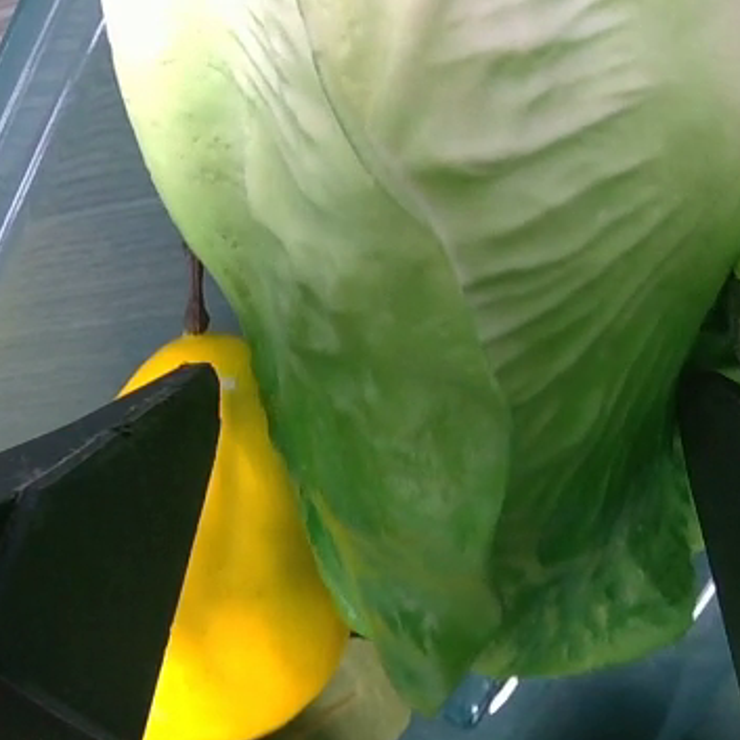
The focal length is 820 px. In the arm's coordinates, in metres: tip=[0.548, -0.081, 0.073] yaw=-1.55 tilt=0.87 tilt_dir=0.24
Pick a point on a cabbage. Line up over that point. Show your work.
Cabbage: at (453, 47)
Where the gripper would land: (444, 391)
Gap right in the image ~ 0.017 m
Gap up in the image ~ 0.046 m
Image right, in the arm's axes = (cos(yaw), sin(yaw)) = (cos(-1.55), sin(-1.55)) = (0.021, -1.000)
Image up, in the arm's axes = (-sin(yaw), cos(yaw)) = (1.000, 0.021)
Move = gap right * image right + gap up * image up = 0.017 * (0.021, -1.000) + 0.046 * (1.000, 0.021) = (0.046, -0.016) m
Goal = tip + move = (0.548, -0.081) + (0.046, -0.016) = (0.594, -0.097) m
Length of the move = sqrt(0.046**2 + (-0.016)**2) = 0.049 m
Lined up before moving (within 0.02 m)? 0.049 >= 0.02, so no
